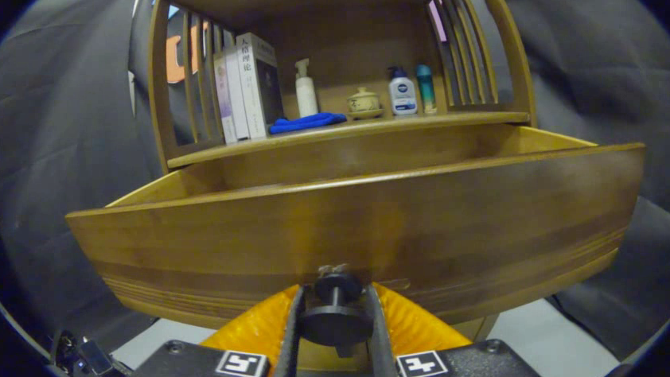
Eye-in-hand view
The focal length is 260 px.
Estimate the distance from the camera to the spot at pixel [399, 87]. (Unit: millimeters)

556

Need depth of the spot at pixel [409, 322] from the camera. (Unit: millimeters)

97

What depth would a depth sensor at the camera report for the spot at pixel [404, 99] in millimeters?

562

Along the viewing direction, how far away is the spot at pixel [212, 212] in millimeters?

136

Now find how far the spot at pixel [237, 132] is from the spot at pixel [414, 149]. (Unit: millimeters)

368

Who's closer to the camera, the spot at pixel [237, 132] or the spot at pixel [414, 149]?

spot at pixel [414, 149]

I'm checking: the spot at pixel [428, 81] further than 300mm from the camera? (yes/no)

Yes

